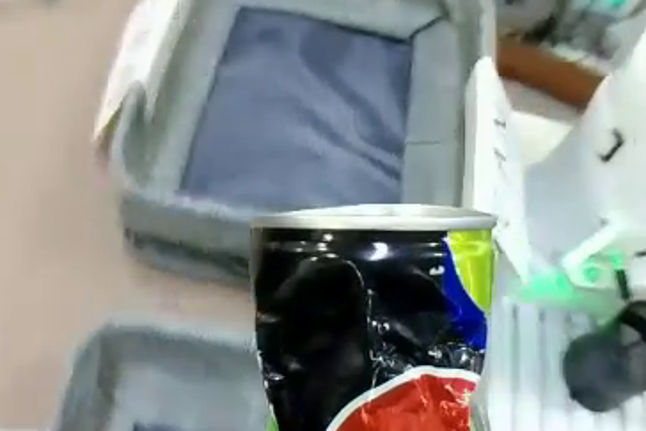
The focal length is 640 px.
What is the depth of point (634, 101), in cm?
46.5
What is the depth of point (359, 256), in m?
0.110
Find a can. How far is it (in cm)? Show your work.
Location: (370, 293)
Edges: (279, 430), (471, 430)
Apparent span = 471 - 279 = 192 px
Actual span ≈ 3.6 cm
Depth = focal length * actual span / apparent span = 640 * 3.6 / 192 = 12.0 cm
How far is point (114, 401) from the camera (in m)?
0.366
